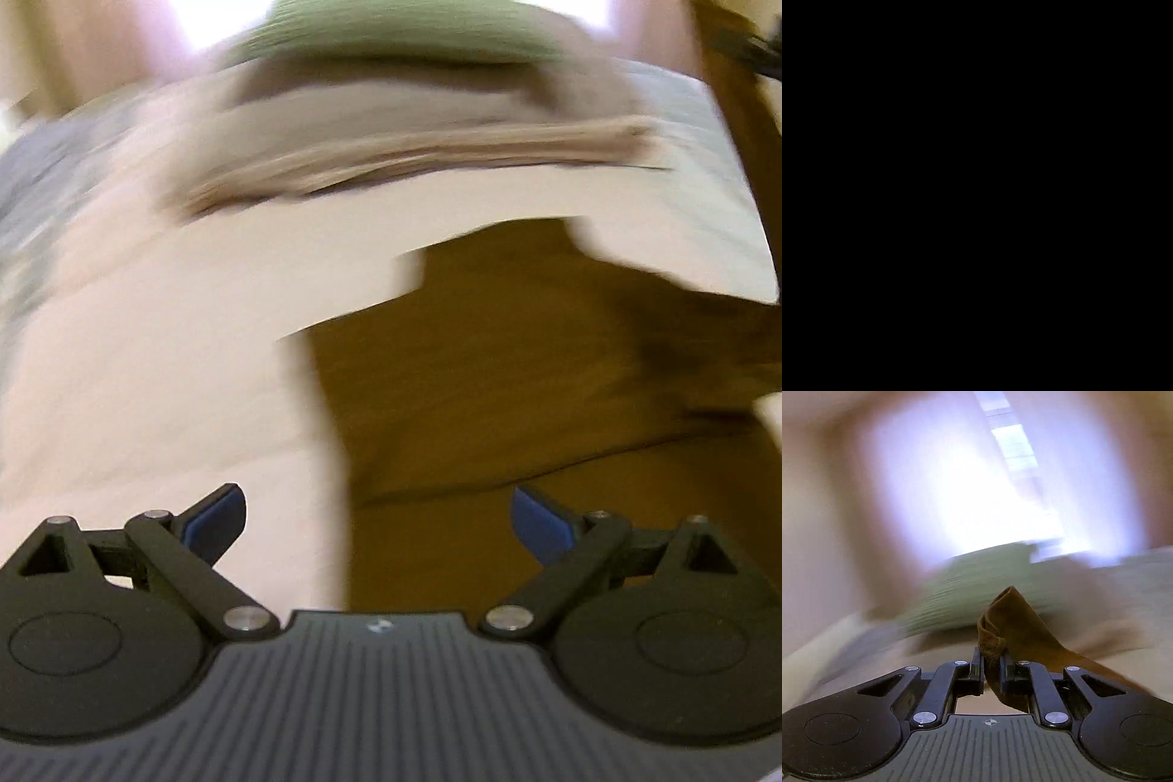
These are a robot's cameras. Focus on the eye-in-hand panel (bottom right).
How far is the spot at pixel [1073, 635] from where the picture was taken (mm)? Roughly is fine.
470 mm
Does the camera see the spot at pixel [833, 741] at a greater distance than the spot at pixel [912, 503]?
nope
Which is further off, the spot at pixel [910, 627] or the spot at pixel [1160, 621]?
the spot at pixel [910, 627]
